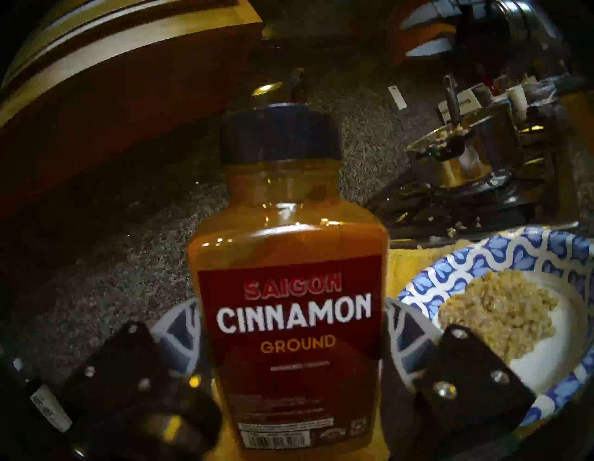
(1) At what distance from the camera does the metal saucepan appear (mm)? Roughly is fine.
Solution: Approx. 297 millimetres
